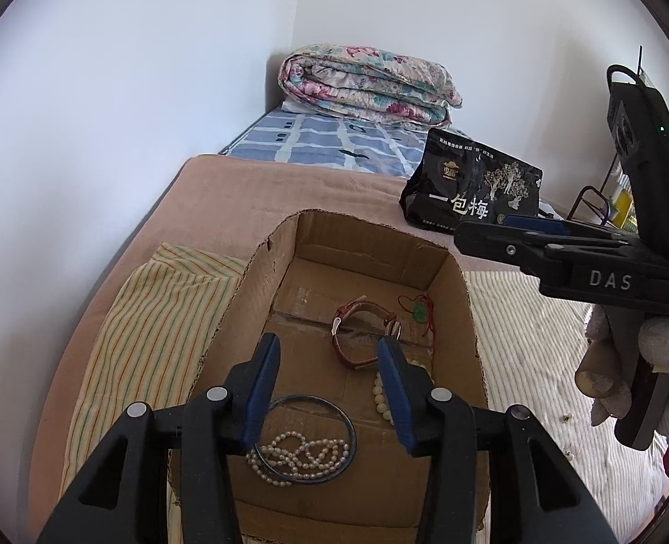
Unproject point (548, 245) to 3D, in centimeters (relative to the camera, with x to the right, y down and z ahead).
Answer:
(9.0, -1.1, 9.0)

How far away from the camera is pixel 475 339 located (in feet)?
0.608

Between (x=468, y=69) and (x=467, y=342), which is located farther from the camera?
(x=468, y=69)

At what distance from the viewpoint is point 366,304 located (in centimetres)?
23.7

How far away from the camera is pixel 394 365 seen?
0.306 feet

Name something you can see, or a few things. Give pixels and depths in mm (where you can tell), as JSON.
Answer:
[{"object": "cream bead bracelet", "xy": [379, 399]}, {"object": "pendant", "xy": [419, 312], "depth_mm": 270}]

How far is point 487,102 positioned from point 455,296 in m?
1.679

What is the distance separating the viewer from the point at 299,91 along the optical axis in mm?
874

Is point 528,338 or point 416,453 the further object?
point 528,338

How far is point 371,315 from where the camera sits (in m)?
0.258

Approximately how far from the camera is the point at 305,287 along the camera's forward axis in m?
0.268

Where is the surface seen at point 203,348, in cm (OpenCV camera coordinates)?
(-10.8, 6.3, 20.5)

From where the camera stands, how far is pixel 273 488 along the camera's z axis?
137mm

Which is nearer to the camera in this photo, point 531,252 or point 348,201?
point 531,252

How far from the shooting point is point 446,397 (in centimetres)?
7.2

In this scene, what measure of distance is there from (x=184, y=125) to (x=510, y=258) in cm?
51.5

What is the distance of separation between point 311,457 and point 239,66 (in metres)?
0.818

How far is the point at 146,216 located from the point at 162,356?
25.6cm
